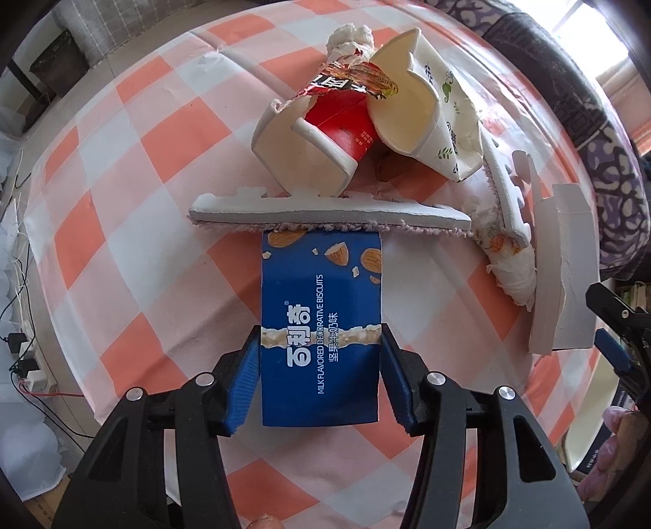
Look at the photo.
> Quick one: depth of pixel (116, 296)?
About 11.9 centimetres.
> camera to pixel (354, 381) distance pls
10.5 centimetres.
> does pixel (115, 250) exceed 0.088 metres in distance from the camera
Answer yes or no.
Yes.
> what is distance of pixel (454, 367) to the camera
13.5 centimetres or so.
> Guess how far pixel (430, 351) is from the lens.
I'd say 13.5 centimetres.
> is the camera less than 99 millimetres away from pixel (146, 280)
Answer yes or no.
No.
